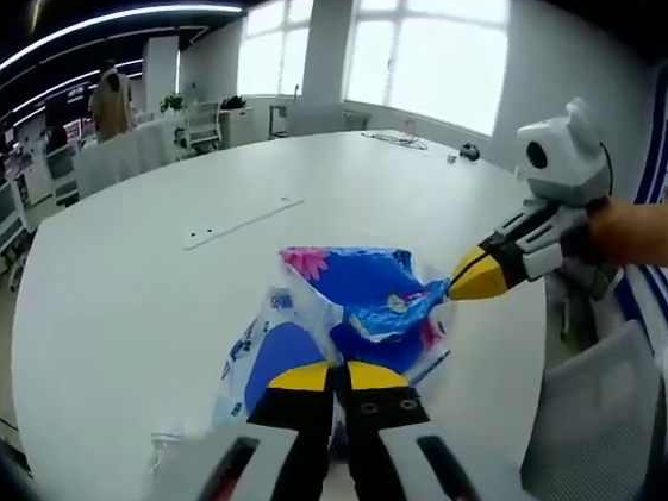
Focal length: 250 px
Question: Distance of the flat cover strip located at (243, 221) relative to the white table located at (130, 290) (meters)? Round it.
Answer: ~0.26m.

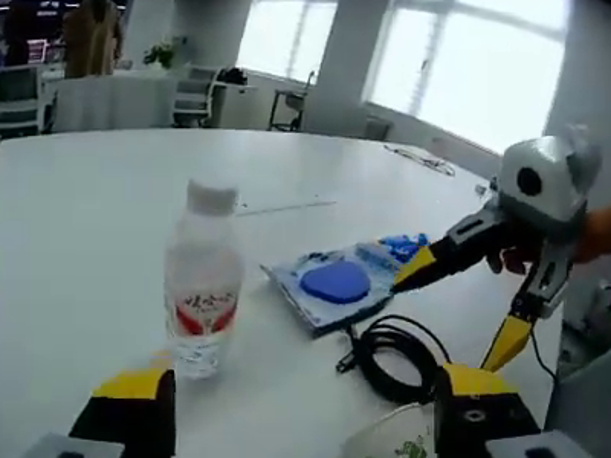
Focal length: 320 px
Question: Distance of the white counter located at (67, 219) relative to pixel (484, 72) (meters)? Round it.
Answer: ~2.85m.

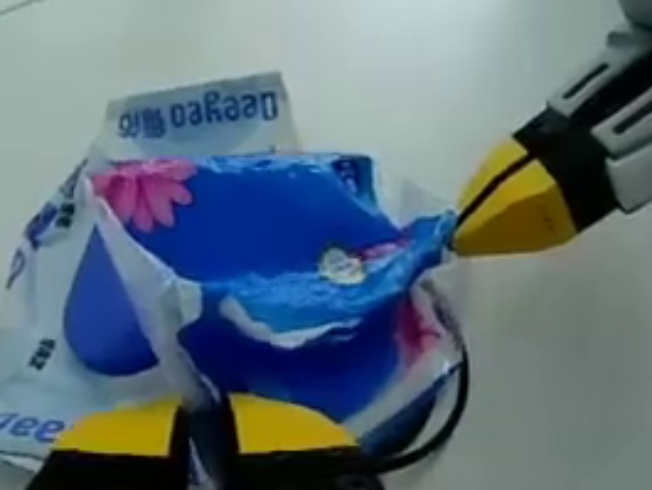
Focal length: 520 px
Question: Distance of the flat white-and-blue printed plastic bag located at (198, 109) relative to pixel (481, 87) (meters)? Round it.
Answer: ~0.29m.

